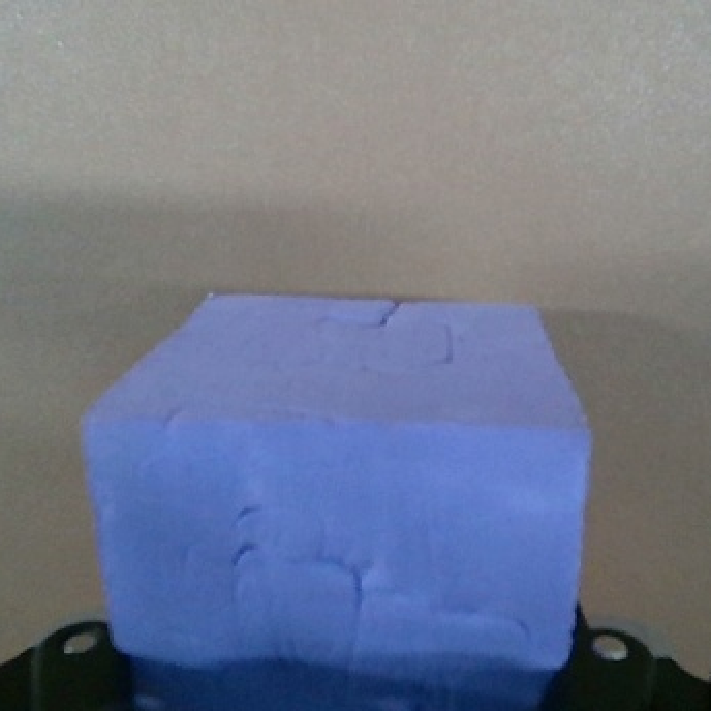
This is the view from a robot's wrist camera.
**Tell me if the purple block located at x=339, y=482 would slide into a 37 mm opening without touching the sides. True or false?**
False

